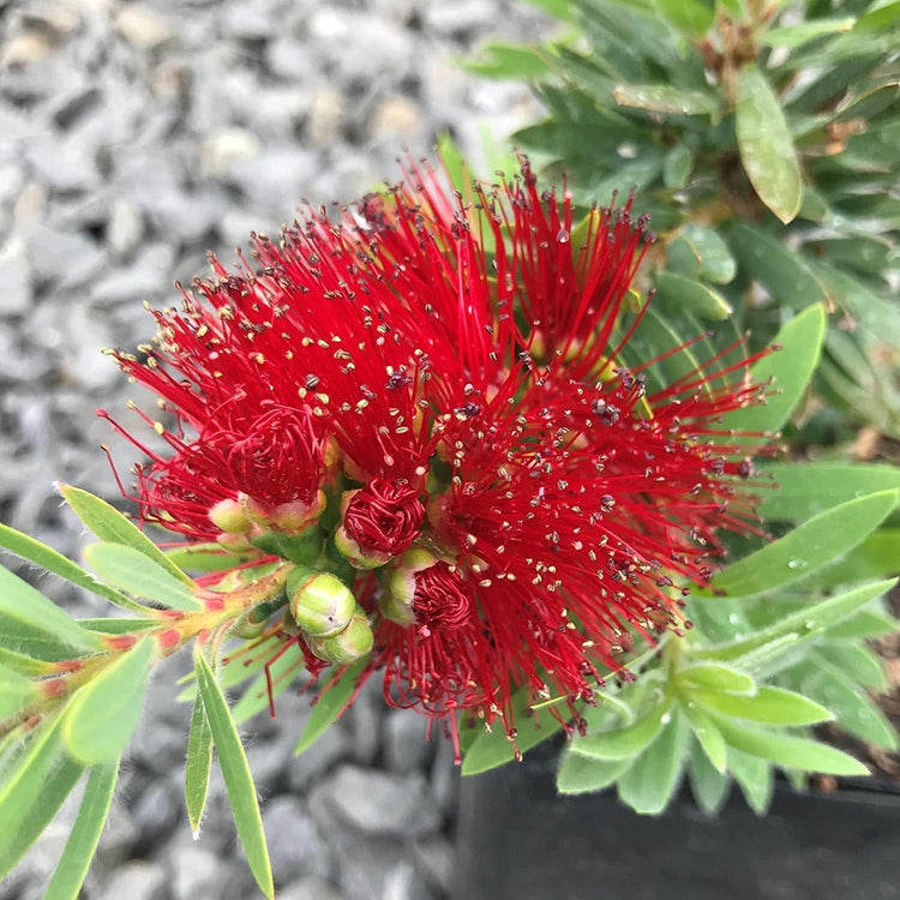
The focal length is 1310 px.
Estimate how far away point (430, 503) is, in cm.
17.1
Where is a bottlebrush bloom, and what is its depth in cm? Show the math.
Position in the image: (456, 436)
Edges: (183, 292), (711, 570)
Apparent size = √((711 − 183)² + (570 − 292)²) = 597 px
True size ≈ 7.9 cm
Distance = focal length × true size / apparent size = 1310 × 7.9 / 597 = 17.3 cm
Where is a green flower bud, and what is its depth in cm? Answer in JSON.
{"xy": [405, 586], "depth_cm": 16.2}
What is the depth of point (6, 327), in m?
0.373
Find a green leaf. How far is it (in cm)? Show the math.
Position in the image: (789, 750)
Edges: (719, 730), (868, 773)
Apparent size = √((868 − 719)² + (773 − 730)²) = 155 px
True size ≈ 2.0 cm
Distance = focal length × true size / apparent size = 1310 × 2.0 / 155 = 16.9 cm
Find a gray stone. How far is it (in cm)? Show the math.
Position in the image: (382, 802)
Edges: (325, 786), (439, 817)
Apparent size = √((439 − 325)² + (817 − 786)²) = 118 px
True size ≈ 2.8 cm
Distance = focal length × true size / apparent size = 1310 × 2.8 / 118 = 31.1 cm
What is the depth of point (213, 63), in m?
0.421
